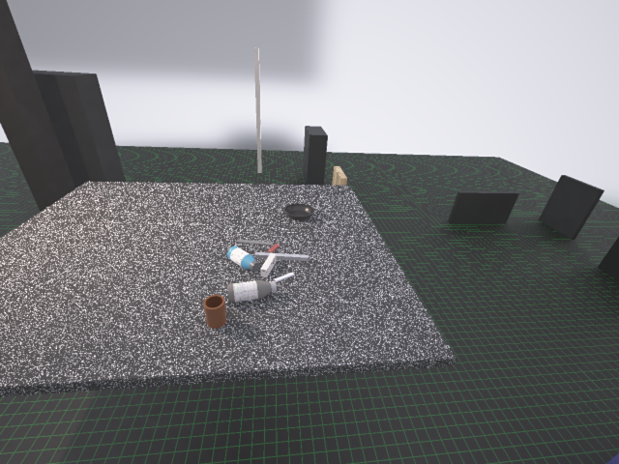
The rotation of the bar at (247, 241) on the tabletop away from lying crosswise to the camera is 4 degrees.
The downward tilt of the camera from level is 30 degrees.
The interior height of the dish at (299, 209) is 25 millimetres.
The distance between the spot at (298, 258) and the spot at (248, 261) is 162 millimetres.
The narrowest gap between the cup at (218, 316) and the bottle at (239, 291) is 29 millimetres.
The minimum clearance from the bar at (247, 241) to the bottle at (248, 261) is 74 millimetres.
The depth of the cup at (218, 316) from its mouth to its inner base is 59 millimetres.
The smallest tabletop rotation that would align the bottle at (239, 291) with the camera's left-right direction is 17 degrees.
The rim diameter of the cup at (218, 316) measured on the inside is 38 millimetres.
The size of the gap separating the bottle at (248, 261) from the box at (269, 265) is 12 millimetres.
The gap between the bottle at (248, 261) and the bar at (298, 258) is 26 millimetres.
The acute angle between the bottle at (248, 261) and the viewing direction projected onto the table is 52 degrees.
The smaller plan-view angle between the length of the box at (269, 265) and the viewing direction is 11 degrees.
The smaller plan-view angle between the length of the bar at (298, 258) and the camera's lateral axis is 1 degree.
